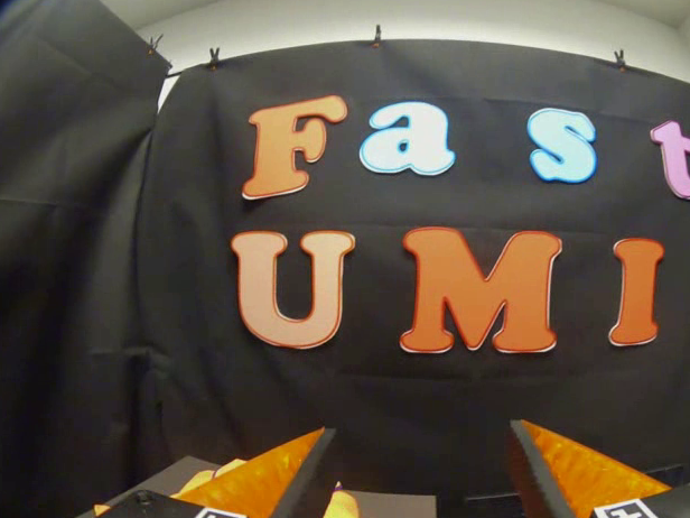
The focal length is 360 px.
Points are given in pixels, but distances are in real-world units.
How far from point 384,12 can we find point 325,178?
3.630ft

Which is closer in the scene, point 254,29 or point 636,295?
point 636,295

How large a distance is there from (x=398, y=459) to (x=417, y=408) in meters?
0.182

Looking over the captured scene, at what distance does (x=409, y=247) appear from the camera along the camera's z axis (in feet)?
2.729

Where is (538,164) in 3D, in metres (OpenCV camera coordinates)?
(0.483, -0.289, 0.803)

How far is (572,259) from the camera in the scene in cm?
75.2

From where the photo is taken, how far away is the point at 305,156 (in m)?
0.925

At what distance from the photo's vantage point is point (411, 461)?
783mm

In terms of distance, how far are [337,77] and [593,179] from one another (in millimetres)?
806

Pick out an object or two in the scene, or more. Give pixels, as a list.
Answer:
- draped black booth cloth (33, 232)

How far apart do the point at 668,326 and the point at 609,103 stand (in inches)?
31.26

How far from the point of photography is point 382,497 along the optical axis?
0.410 meters

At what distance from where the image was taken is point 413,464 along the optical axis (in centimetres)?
78.0

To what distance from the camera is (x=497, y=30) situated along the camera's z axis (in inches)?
48.41

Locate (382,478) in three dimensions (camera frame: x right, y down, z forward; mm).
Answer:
(64, 671, 796)

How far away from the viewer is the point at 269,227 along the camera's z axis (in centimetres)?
91.4

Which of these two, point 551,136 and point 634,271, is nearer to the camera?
point 634,271

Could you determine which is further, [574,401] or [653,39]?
[653,39]
